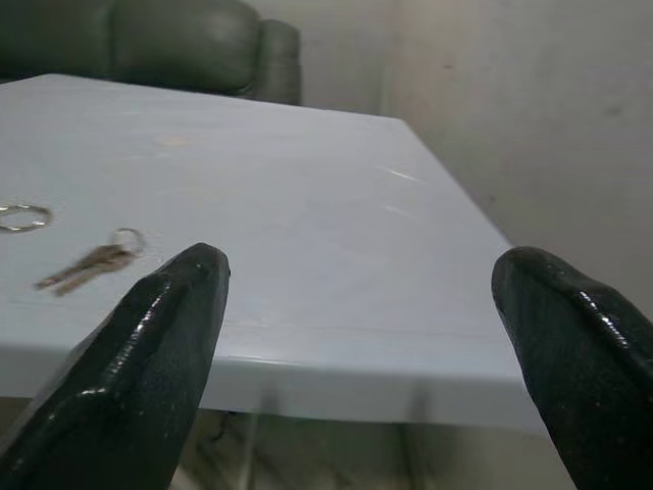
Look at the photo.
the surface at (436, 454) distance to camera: 31.7 inches.
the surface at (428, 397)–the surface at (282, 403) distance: 3.3 inches.
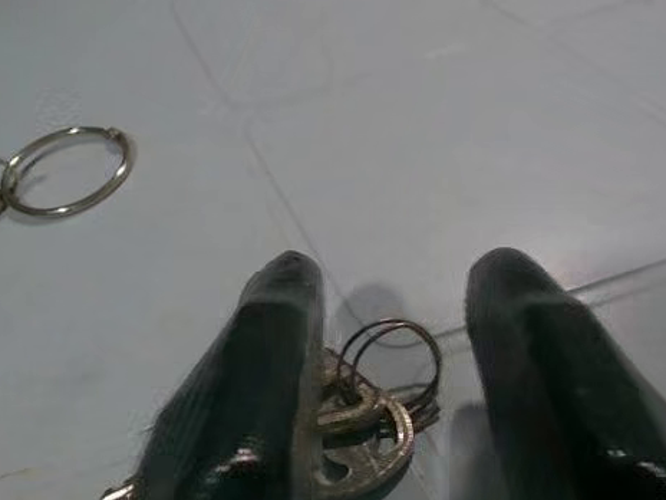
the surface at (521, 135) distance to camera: 6.4 inches.
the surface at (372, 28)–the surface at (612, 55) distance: 3.4 inches.
